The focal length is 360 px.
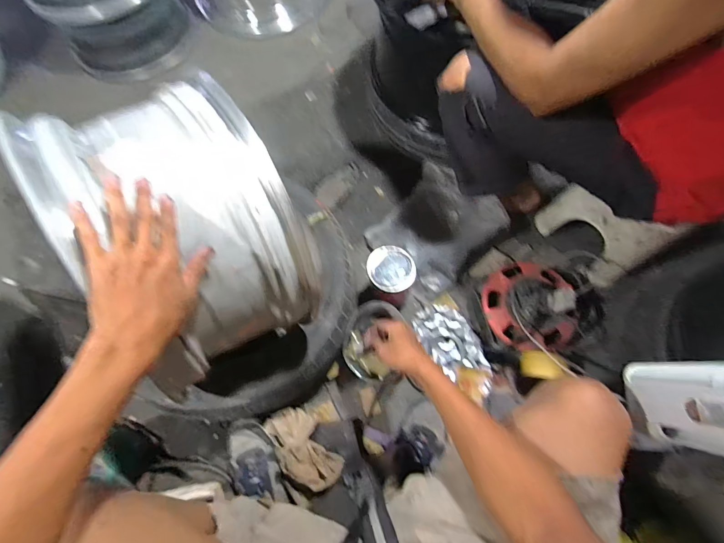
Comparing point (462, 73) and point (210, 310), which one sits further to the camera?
point (462, 73)

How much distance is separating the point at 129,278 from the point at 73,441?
0.14 metres

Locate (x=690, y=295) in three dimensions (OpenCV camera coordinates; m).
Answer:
(0.665, 0.049, 0.732)

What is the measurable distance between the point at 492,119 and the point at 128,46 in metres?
1.25

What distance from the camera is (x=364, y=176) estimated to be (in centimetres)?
102.7

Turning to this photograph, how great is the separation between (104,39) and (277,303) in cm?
122.6

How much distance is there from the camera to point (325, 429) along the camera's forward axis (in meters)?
0.76

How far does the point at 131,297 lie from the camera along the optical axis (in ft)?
1.10

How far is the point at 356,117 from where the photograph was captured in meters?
1.09

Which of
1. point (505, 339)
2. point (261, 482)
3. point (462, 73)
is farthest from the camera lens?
point (505, 339)

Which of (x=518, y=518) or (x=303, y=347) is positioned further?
(x=303, y=347)

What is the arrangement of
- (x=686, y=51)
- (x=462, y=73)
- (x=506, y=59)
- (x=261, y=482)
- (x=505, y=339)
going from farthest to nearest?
(x=505, y=339), (x=261, y=482), (x=462, y=73), (x=506, y=59), (x=686, y=51)

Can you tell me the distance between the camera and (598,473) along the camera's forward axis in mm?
410

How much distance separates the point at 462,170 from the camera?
77.9 centimetres

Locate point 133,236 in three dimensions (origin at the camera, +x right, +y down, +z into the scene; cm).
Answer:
(-22.6, -3.4, 35.6)

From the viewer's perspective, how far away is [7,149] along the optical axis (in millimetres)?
370

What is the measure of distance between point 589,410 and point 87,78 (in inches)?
63.60

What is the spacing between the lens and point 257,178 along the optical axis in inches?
17.97

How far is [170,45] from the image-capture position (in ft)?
4.06

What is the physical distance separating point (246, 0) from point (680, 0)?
4.348ft

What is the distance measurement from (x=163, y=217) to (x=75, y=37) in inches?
46.33

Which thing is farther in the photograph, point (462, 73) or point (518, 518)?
point (462, 73)

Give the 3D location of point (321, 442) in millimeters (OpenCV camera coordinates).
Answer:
(-83, 353, 748)
